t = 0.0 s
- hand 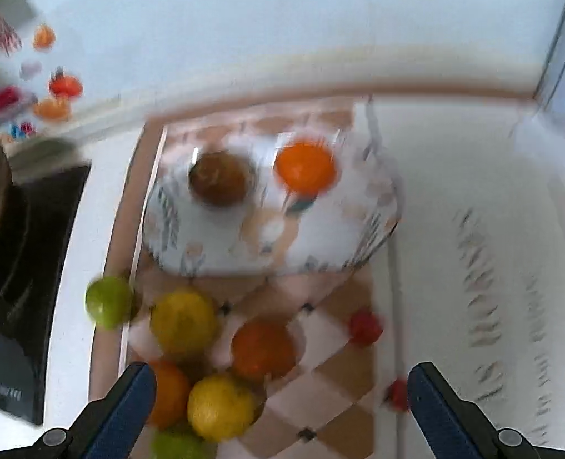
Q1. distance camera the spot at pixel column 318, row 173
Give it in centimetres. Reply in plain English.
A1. Close to 32.6 centimetres.

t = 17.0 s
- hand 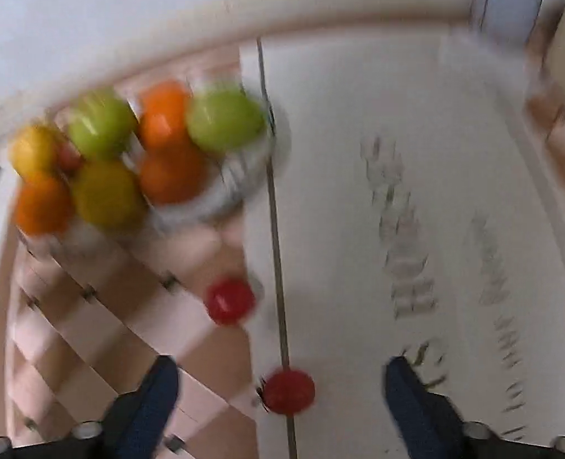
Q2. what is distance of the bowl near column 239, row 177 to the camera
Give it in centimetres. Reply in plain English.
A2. The camera is 25.3 centimetres from the bowl near column 239, row 177.

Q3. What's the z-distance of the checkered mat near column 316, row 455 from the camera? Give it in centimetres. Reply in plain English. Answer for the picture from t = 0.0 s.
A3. It's about 25.2 centimetres away.

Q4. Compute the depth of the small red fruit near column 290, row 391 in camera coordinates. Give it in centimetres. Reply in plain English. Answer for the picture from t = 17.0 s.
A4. Roughly 17.8 centimetres from the viewpoint.

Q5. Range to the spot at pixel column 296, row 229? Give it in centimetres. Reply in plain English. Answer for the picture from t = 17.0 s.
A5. 24.5 centimetres or so.

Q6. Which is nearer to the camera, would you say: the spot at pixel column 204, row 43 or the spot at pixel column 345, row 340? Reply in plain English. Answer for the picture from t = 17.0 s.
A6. The spot at pixel column 345, row 340 is closer.

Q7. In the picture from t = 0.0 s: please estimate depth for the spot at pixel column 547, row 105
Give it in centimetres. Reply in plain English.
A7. Maybe 35.0 centimetres.

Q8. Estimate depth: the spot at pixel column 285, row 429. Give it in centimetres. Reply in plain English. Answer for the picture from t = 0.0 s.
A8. The camera is 26.9 centimetres from the spot at pixel column 285, row 429.

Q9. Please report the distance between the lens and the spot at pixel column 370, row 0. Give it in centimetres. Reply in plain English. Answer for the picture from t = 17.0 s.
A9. Maybe 33.3 centimetres.

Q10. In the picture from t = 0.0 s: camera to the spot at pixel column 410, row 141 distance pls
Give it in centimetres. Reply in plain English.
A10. It's roughly 38.0 centimetres from the lens.

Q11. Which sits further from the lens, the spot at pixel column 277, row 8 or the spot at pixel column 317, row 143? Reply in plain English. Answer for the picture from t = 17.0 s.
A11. That would be the spot at pixel column 277, row 8.

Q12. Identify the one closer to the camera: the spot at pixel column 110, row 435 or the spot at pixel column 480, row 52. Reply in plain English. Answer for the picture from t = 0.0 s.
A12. The spot at pixel column 110, row 435, it seems.

